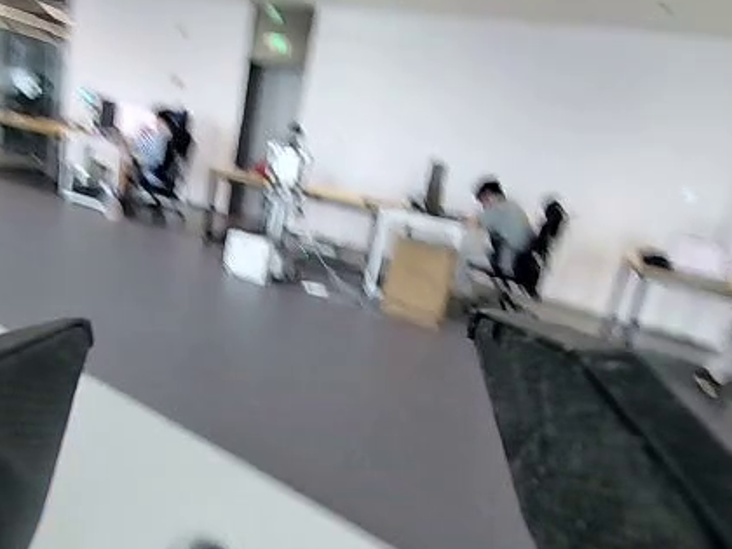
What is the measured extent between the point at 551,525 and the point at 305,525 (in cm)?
40.3

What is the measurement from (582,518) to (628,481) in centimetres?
1.0

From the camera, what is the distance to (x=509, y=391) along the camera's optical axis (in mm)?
89

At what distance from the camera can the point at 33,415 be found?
7.4 centimetres

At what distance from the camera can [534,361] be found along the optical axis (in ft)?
0.270

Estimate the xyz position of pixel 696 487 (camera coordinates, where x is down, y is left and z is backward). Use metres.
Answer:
(0.020, -0.031, -0.055)

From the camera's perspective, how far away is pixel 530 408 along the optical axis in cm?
8.3

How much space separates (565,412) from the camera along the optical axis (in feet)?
0.245

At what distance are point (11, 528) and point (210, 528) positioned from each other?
0.382m

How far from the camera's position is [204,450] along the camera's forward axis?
49.9 centimetres

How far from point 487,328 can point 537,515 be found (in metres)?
0.031

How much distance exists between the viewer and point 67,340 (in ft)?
0.279

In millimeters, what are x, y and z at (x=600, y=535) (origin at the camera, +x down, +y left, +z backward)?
(31, -27, -67)

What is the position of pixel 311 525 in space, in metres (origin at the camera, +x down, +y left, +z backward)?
(0.207, 0.046, -0.435)

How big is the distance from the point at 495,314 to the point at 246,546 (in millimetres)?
377

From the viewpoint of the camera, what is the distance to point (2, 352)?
6.8 centimetres

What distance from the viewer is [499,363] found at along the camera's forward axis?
0.092 metres
